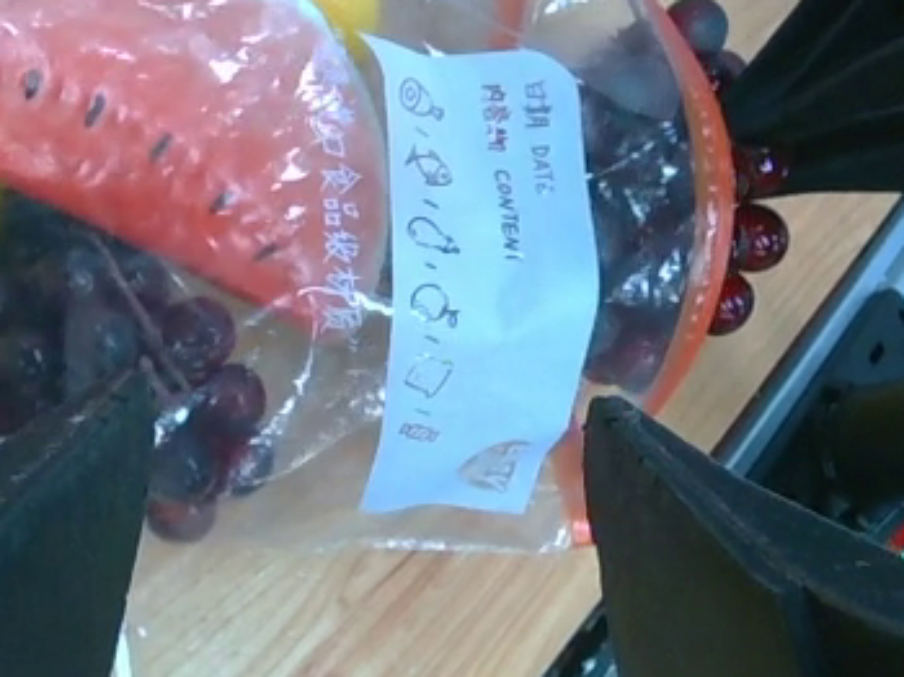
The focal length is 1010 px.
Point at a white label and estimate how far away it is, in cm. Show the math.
Position in the image: (489, 192)
Endpoints: (478, 509), (486, 52)
Apparent size = sqrt((486 - 478)^2 + (509 - 52)^2) = 457 px
True size: about 12.5 cm
Depth = focal length * true size / apparent size = 1010 * 12.5 / 457 = 27.6 cm
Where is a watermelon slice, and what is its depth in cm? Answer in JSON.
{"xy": [76, 42], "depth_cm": 23.9}
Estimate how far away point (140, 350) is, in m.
0.238
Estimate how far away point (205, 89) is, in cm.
25.0
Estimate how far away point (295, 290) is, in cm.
25.2
